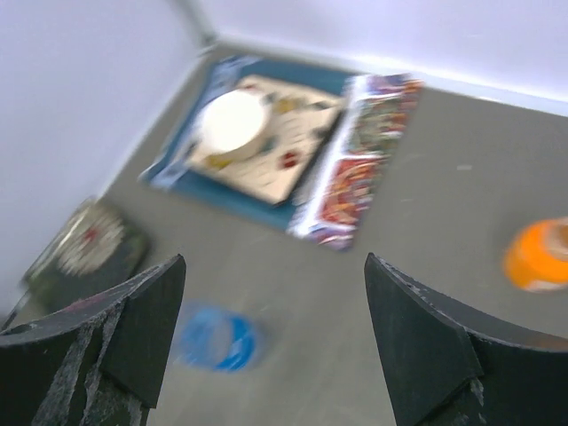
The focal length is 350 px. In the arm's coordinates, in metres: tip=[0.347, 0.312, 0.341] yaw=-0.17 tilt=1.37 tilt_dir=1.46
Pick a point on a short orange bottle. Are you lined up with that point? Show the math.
Short orange bottle: pixel (535, 264)
Where the gripper would land, going straight down: (356, 350)
Offset right in the picture ~ 0.189 m
Offset up in the picture ~ 0.063 m
Picture right, in the arm's axes = (cos(yaw), sin(yaw)) = (cos(-0.17), sin(-0.17)) = (0.986, -0.169)
Picture up, in the arm's axes = (-sin(yaw), cos(yaw)) = (0.169, 0.986)
Move = offset right * picture right + offset up * picture up = 0.189 * (0.986, -0.169) + 0.063 * (0.169, 0.986) = (0.197, 0.030) m
New position = tip + move = (0.347, 0.312) + (0.197, 0.030) = (0.544, 0.342) m
Length of the move = sqrt(0.197**2 + 0.030**2) = 0.199 m
Lined up (within 0.02 m)? 0.199 >= 0.02, so no
